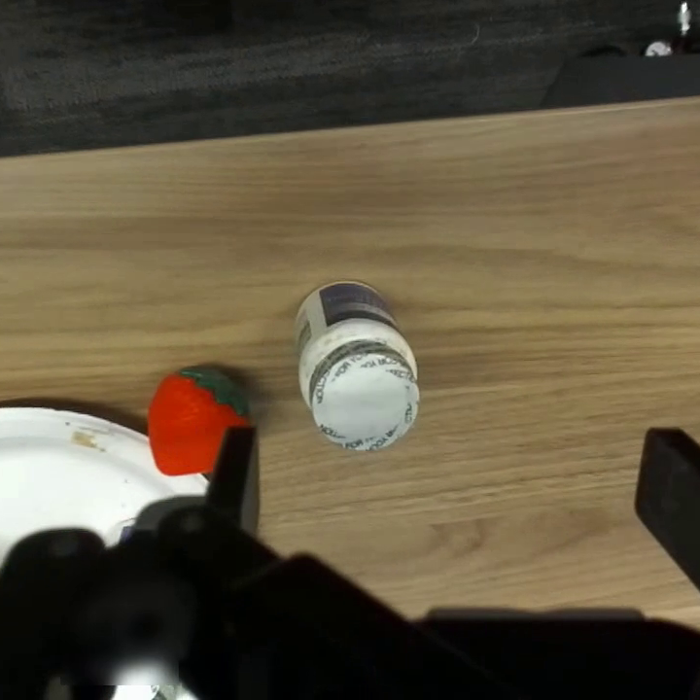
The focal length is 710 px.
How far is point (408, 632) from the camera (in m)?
0.085
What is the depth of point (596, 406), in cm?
36.1
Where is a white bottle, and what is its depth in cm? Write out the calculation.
Position in the image: (359, 366)
Edges: (298, 370), (415, 361)
Span in pixels = sqrt((415 - 298)**2 + (370 - 361)**2) = 117 px
Actual span ~ 4.5 cm
Depth = focal length * actual span / span in pixels = 710 * 4.5 / 117 = 27.3 cm
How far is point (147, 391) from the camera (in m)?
0.343
